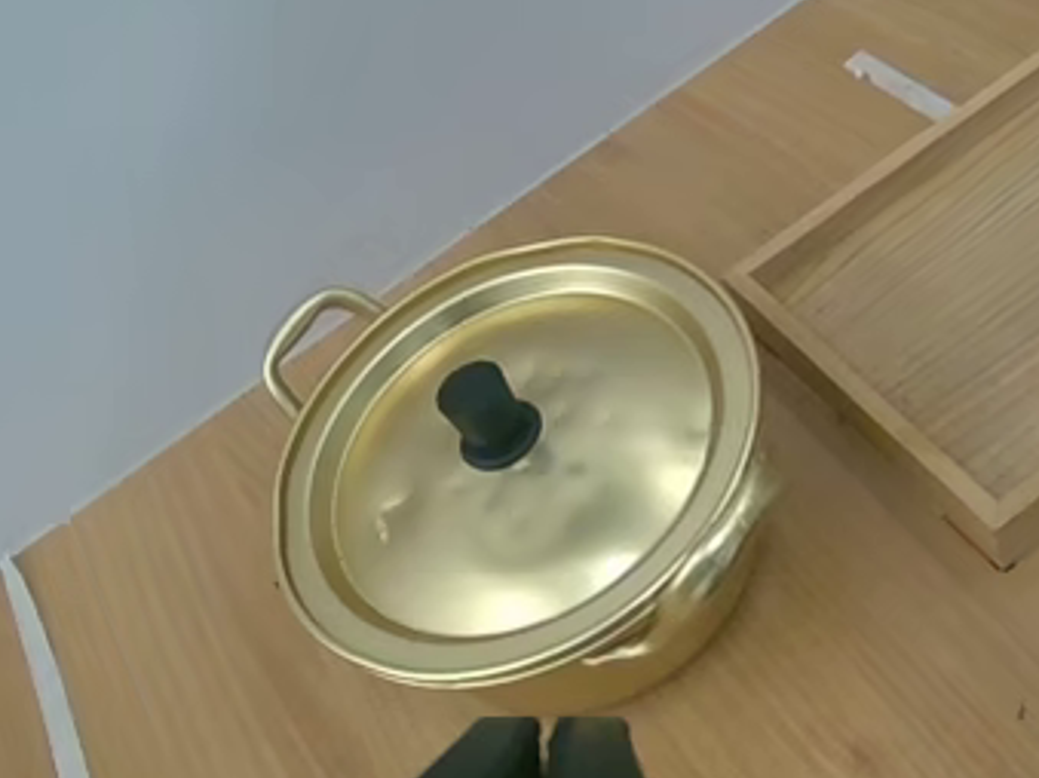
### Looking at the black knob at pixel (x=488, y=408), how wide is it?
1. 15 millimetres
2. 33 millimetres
2. 33 millimetres

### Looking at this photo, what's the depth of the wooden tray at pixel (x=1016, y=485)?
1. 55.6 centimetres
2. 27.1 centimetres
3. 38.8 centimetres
3. 38.8 centimetres

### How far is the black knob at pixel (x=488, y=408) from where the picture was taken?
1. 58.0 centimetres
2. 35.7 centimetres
2. 35.7 centimetres

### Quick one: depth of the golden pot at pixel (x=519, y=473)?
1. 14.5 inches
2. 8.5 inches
1. 14.5 inches

